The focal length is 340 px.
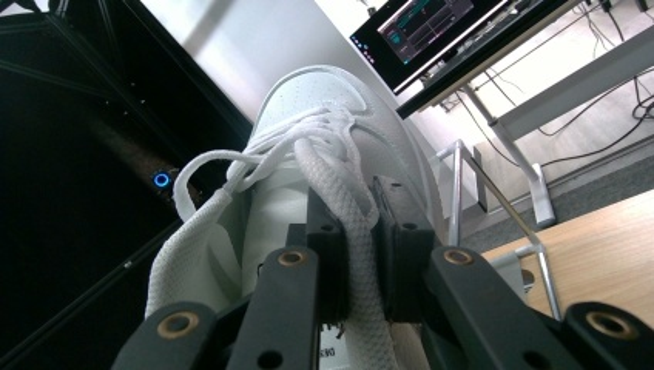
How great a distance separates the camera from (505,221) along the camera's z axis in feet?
5.195

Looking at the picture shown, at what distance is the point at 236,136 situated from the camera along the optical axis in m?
1.604

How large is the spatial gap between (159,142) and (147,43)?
18.16 inches

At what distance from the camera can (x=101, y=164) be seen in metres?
1.395

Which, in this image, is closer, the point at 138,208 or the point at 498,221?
the point at 138,208

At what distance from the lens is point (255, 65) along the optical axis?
1795 millimetres

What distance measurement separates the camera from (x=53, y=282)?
1.103 meters

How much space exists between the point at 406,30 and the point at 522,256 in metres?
1.347

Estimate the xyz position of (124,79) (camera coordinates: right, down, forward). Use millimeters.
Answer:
(-938, -487, 1548)

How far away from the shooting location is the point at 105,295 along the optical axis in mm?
1182

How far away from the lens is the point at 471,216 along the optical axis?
1803 millimetres

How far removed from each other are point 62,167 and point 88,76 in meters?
0.456

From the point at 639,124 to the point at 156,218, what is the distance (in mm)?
2195

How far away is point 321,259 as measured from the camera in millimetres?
78

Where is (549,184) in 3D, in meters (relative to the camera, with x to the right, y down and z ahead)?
(1.078, 0.001, 1.603)

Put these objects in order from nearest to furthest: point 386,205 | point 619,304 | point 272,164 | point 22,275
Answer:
point 386,205, point 272,164, point 619,304, point 22,275

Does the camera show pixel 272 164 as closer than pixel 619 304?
Yes

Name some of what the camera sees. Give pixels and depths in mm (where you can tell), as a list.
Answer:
- monitor [431,30]: 1509 mm
- sneaker [324,99]
